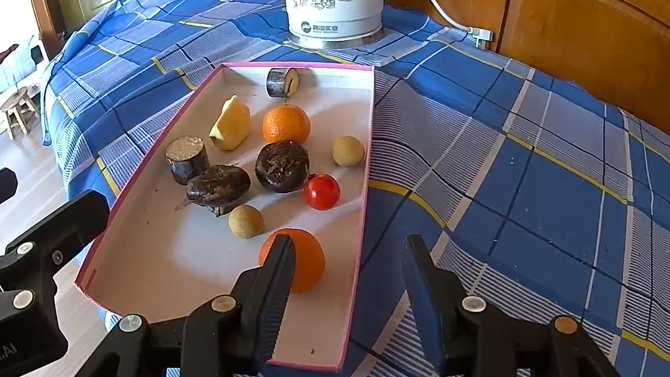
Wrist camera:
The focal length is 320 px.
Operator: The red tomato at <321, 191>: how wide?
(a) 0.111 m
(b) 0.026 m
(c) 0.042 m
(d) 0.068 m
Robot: b
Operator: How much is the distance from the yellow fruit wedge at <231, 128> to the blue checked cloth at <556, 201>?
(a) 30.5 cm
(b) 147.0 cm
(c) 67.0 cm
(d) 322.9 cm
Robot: a
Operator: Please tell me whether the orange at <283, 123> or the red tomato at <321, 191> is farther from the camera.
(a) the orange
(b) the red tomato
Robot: a
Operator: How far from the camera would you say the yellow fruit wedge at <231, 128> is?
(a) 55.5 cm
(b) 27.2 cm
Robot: b
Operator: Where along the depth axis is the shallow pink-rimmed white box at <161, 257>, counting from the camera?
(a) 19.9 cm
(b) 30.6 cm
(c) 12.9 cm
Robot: a
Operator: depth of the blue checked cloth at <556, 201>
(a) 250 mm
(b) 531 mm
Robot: a
